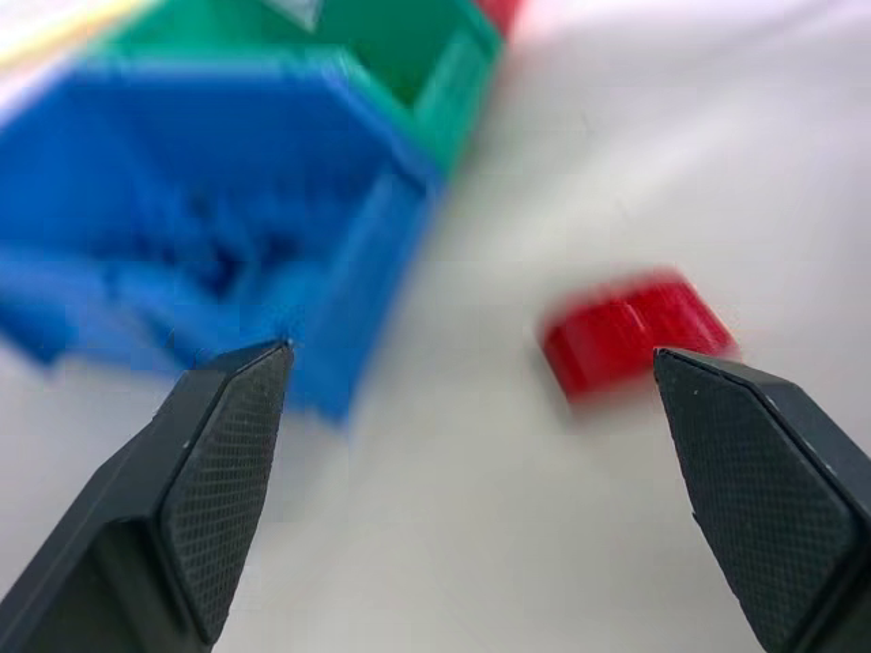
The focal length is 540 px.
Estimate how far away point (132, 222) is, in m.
0.243
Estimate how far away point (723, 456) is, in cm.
7.8
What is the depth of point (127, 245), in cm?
24.0
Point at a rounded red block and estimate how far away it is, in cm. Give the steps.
Position in the image: (600, 340)
Edges: (546, 356), (705, 305)
Size in the image = sqrt((705 - 546)**2 + (356 - 305)**2) = 167 px
True size ~ 5.8 cm
Depth = focal length * true size / size in the image = 540 * 5.8 / 167 = 18.8 cm
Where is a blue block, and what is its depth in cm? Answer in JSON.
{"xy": [198, 211], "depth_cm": 25.9}
